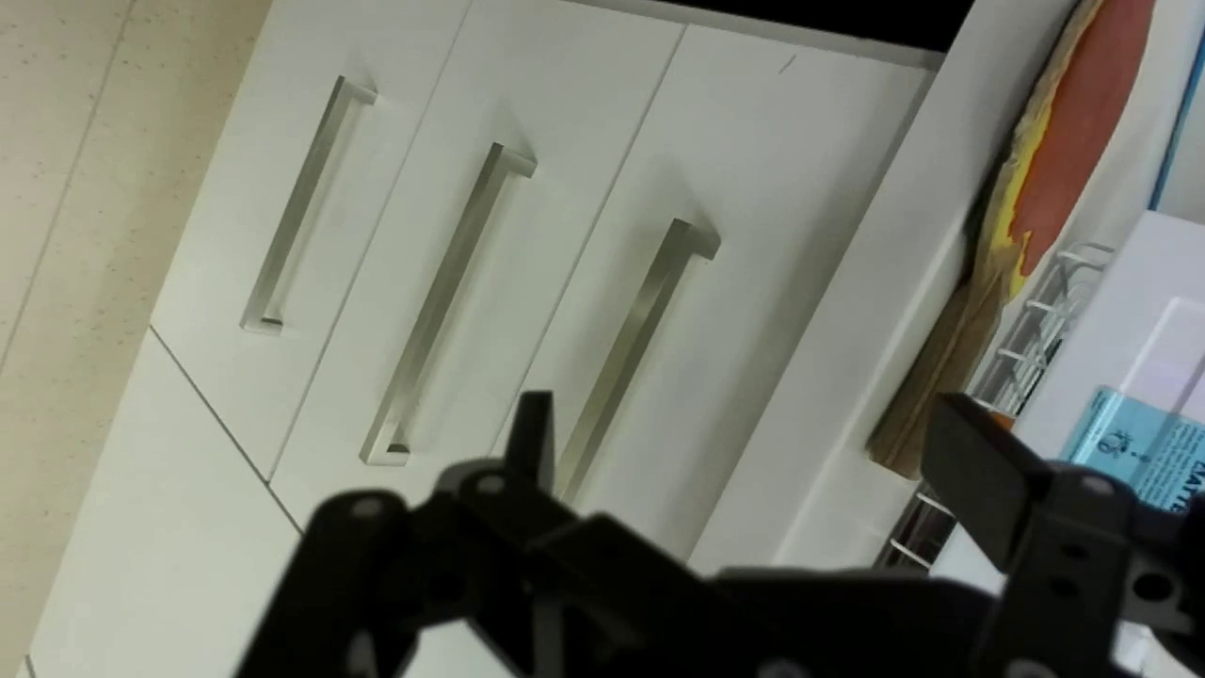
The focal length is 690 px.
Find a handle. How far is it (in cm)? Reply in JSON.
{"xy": [387, 448], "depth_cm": 48.4}
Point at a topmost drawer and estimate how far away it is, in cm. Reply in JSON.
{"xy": [349, 55], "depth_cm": 67.0}
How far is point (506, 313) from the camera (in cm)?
46.4
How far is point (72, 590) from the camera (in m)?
0.855
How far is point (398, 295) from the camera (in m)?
0.540
